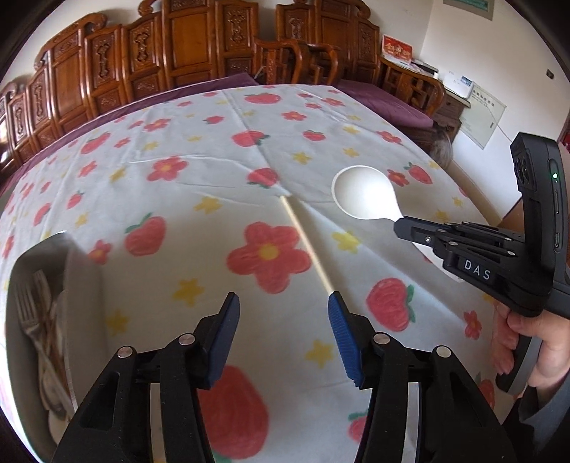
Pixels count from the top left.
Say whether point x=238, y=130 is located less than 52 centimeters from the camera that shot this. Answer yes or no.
Yes
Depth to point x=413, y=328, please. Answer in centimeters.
15.7 centimeters
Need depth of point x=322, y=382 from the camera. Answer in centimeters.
13.1 centimeters
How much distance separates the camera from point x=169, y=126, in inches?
12.3 inches
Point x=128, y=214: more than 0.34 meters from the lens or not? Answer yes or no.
No
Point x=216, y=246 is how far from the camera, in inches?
7.3 inches
